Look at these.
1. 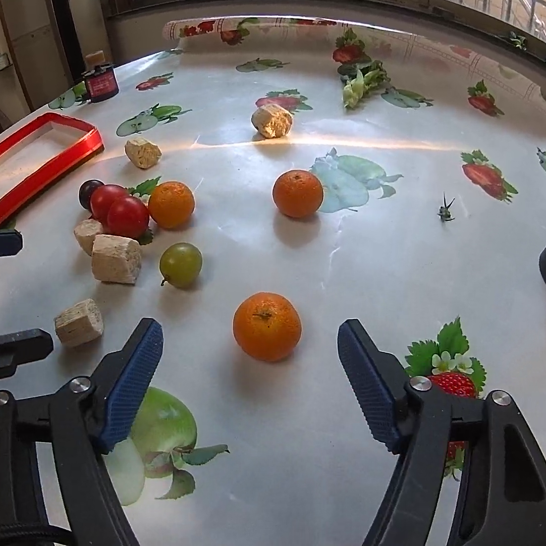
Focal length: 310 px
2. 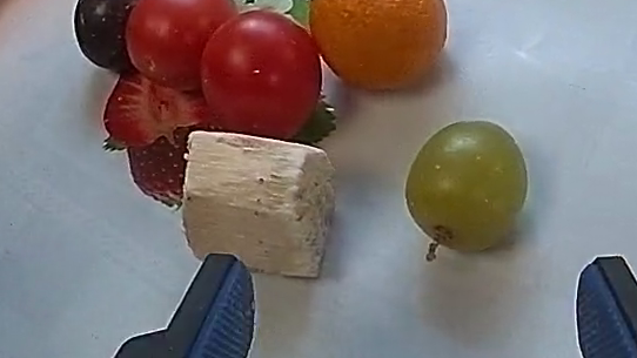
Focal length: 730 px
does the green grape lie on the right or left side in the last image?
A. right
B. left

A.

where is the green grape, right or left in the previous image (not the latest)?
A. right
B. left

B.

